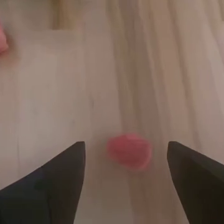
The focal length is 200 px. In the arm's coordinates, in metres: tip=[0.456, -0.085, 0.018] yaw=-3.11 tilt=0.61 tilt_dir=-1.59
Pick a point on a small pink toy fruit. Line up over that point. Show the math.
Small pink toy fruit: pixel (129, 151)
Going straight down, the gripper lands at: (128, 148)
Error right in the image ~ 0.001 m
Error up in the image ~ -0.001 m
Image right, in the arm's axes = (cos(yaw), sin(yaw)) = (cos(-3.11), sin(-3.11)) = (-1.000, -0.032)
Image up, in the arm's axes = (-sin(yaw), cos(yaw)) = (0.032, -1.000)
Move = error right * image right + error up * image up = 0.001 * (-1.000, -0.032) + (-0.001) * (0.032, -1.000) = (-0.001, 0.001) m
Goal = tip + move = (0.456, -0.085) + (-0.001, 0.001) = (0.455, -0.084) m
Length of the move = sqrt((-0.001)**2 + 0.001**2) = 0.001 m
Lined up before the move (within 0.02 m)? 0.001 < 0.02, so yes
